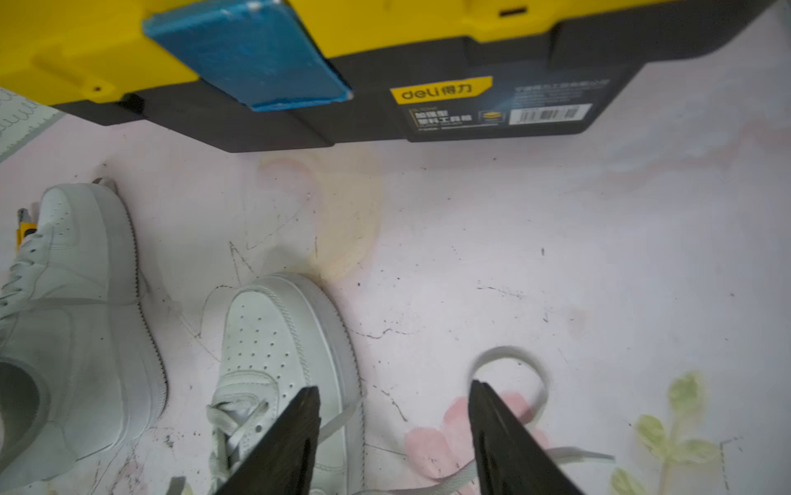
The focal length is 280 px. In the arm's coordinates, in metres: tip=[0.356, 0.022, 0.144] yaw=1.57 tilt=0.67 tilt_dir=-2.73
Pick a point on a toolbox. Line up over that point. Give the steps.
Toolbox: pixel (428, 27)
Where the gripper would land: (443, 334)
Offset right in the image ≈ 0.017 m (measured parallel to the ground, though from here the point appears left of the landing spot)
Offset up in the image ≈ 0.116 m
Image right, in the arm's axes = (cos(yaw), sin(yaw)) = (cos(1.57), sin(1.57)) = (0.001, 1.000)
Image up, in the arm's axes = (-sin(yaw), cos(yaw)) = (-1.000, 0.001)
Move = offset right · image right + offset up · image up = 0.017 · (0.001, 1.000) + 0.116 · (-1.000, 0.001) = (-0.116, 0.017) m
Target = tip + move = (0.356, 0.022) + (-0.116, 0.017) = (0.240, 0.039) m
Distance to move = √((-0.116)² + 0.017²) = 0.117 m
Lined up to begin with (within 0.02 m)? 0.117 ≥ 0.02, so no
